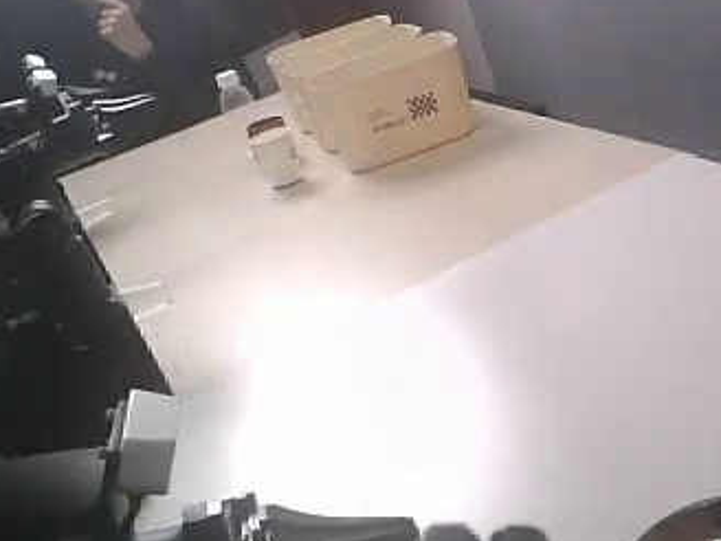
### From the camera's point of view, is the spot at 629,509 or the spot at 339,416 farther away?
The spot at 339,416

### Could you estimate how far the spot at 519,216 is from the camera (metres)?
1.29m

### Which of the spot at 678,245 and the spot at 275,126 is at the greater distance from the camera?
The spot at 275,126

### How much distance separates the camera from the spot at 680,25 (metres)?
1.64m

